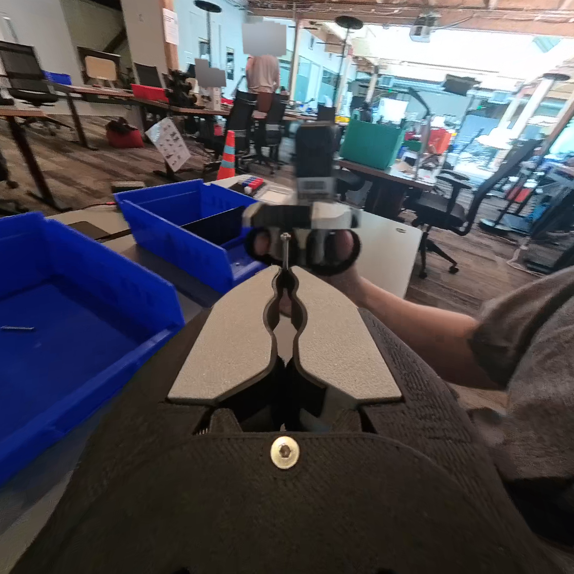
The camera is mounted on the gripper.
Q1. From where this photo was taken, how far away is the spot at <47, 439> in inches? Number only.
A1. 8.0

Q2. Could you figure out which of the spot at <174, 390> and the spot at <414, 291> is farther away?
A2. spot at <414, 291>

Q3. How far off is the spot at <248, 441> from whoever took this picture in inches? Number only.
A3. 2.0

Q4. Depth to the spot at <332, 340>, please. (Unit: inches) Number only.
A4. 3.2

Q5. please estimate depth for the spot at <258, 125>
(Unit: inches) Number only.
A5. 142.4

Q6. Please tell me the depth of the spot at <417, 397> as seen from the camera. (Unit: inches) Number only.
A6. 2.5

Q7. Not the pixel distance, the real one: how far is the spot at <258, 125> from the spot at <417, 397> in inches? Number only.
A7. 171.1

